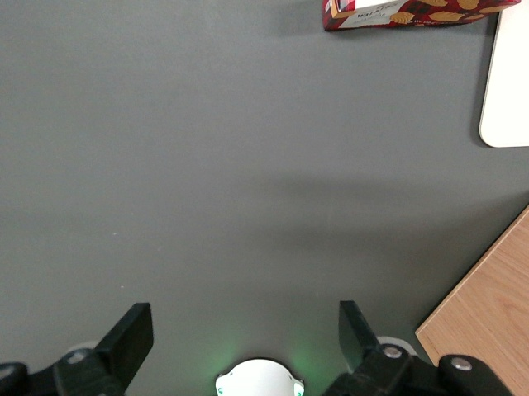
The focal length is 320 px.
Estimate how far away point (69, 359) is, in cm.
10.2
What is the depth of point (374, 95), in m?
0.49
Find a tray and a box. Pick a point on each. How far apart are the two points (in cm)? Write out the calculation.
Tray: at (508, 91), depth ≈ 48.2 cm
Box: at (410, 14), depth ≈ 42.4 cm
Gap in the image plane ≈ 19.3 cm
Depth gap = 48.2 - 42.4 = 5.8 cm
Distance = √(gap in the image plane² + depth gap²) = √(19.3² + 5.8²) = 20.2 cm
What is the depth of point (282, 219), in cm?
56.0
